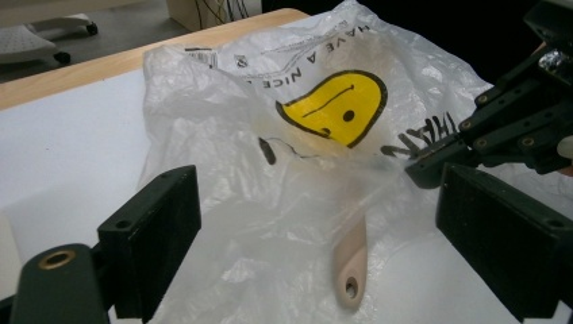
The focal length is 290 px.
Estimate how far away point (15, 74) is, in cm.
133.1
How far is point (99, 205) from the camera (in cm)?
22.9
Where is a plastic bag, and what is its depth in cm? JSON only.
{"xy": [270, 168], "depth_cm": 26.4}
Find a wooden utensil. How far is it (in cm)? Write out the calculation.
Location: (352, 266)
Opposite edges: (333, 263), (366, 263)
Apparent size = 366 - 333 = 33 px
Actual size ≈ 2.4 cm
Distance from the camera = focal length × actual size / apparent size = 290 × 2.4 / 33 = 21.1 cm
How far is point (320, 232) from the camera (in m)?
0.225
